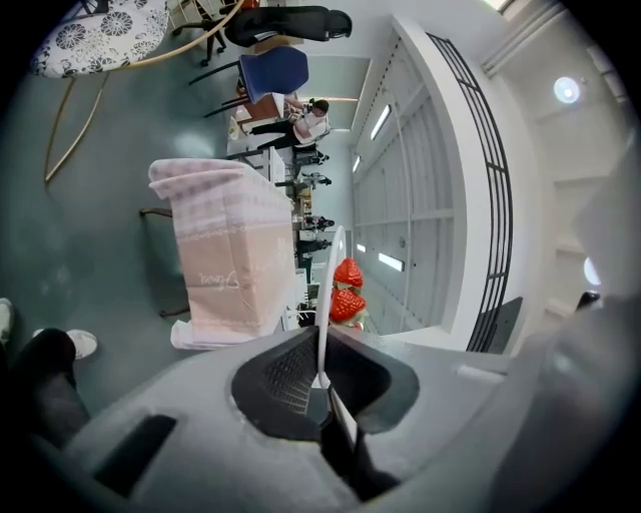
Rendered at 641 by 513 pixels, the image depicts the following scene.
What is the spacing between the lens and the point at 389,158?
315.7 cm

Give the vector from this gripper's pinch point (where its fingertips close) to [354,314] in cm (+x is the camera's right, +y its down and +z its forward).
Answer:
(2.5, 0.7, 3.2)

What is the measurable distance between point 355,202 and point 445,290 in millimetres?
4113

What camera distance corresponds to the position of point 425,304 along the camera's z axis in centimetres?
233.4

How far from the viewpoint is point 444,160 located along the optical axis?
62.01 inches

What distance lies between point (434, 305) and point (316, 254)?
5098 millimetres

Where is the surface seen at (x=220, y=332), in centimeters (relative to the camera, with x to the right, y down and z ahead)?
(-37.1, 29.4, 46.4)

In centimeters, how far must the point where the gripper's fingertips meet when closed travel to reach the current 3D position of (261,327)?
46.7

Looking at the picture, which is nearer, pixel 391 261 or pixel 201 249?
pixel 201 249

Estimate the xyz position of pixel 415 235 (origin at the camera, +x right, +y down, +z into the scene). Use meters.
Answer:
(1.775, -0.326, 2.561)

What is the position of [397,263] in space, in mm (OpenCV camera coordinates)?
(1458, 186, 2696)

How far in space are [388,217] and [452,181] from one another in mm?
2375

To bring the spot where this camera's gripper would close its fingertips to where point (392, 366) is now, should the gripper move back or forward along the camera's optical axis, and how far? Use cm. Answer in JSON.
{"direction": "back", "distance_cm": 5.4}

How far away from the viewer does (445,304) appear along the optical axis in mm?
1849

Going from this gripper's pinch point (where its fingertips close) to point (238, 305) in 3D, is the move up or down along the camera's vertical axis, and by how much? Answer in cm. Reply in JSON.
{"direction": "down", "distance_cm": 12.0}

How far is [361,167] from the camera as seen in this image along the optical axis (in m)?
4.598

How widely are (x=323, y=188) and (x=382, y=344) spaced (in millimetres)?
5480

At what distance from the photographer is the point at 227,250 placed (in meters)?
0.427

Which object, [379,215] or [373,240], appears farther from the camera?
[373,240]

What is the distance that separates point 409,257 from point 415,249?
26.5 cm

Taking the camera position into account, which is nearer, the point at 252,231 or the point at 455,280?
the point at 252,231

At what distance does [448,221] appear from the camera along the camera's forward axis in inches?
68.23

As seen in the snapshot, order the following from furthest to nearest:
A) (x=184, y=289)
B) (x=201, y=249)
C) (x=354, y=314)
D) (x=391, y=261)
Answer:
(x=391, y=261), (x=184, y=289), (x=201, y=249), (x=354, y=314)

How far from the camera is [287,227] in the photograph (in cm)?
94.4

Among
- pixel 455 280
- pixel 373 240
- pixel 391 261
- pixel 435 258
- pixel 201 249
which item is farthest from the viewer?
pixel 373 240

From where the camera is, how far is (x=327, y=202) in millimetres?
5166

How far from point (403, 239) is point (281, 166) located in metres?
2.186
